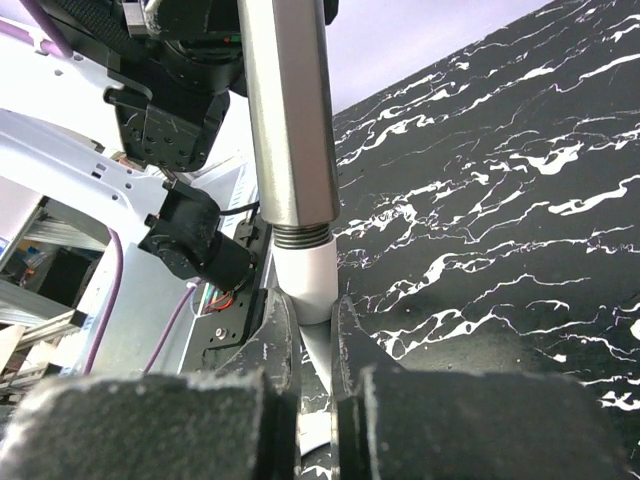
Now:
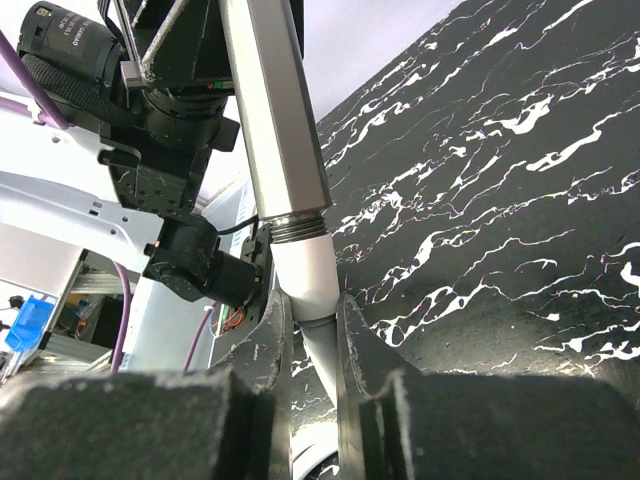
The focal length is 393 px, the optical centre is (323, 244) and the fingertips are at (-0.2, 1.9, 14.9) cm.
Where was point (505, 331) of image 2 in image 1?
[510, 363]
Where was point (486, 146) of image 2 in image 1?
[510, 179]
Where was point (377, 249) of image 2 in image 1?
[385, 259]
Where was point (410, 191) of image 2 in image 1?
[426, 207]
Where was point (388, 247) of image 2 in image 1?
[397, 259]
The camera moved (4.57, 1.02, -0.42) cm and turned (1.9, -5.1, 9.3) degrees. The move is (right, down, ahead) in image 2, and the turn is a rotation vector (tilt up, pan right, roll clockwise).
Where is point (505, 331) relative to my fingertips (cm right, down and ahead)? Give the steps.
Match in image 1: (510, 363)
Lens distortion: small
Without the rotation = (510, 363) rotated by (-1.9, 5.1, -9.3) degrees = (576, 347)
Disparity in x = 576 − 505 = 71 px
Pixels from centre = 576 − 323 = 253 px
Depth = (focal length × move right − pixels from centre × move ahead) ÷ disparity = (393 × 4.57 − 253 × (-0.42)) ÷ 71 = (1796.01 − (-106.26)) ÷ 71 = 1902.27 ÷ 71 = 26.8 cm
Right of the camera = (x − centre x) × depth ÷ focal length = (505 − 323) × 26.8 ÷ 393 = 12.4 cm
Down from the camera = (y − centre y) × depth ÷ focal length = (331 − 244) × 26.8 ÷ 393 = 5.9 cm
Offset = (right, down, depth) − fingertips = (12.4, 5.9, 26.8) − (-0.2, 1.9, 14.9) = (12.6, 4.0, 11.9) cm
If I closed now, would that point be between the fingertips? no
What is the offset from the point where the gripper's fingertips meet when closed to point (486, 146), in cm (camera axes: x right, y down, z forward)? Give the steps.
Match in image 1: (510, 179)
Lens distortion: small
Without the rotation = (510, 179) rotated by (-1.9, 5.1, -9.3) degrees = (541, 156)
Disparity in x = 541 − 486 = 55 px
Pixels from centre = 541 − 323 = 218 px
Depth = (focal length × move right − pixels from centre × move ahead) ÷ disparity = (393 × 4.57 − 218 × (-0.42)) ÷ 55 = (1796.01 − (-91.56)) ÷ 55 = 1887.57 ÷ 55 = 34.3 cm
Right of the camera = (x − centre x) × depth ÷ focal length = (486 − 323) × 34.3 ÷ 393 = 14.2 cm
Down from the camera = (y − centre y) × depth ÷ focal length = (146 − 244) × 34.3 ÷ 393 = -8.6 cm
Offset = (right, down, depth) − fingertips = (14.2, -8.6, 34.3) − (-0.2, 1.9, 14.9) = (14.4, -10.5, 19.4) cm
If I closed now, would that point be between the fingertips? no
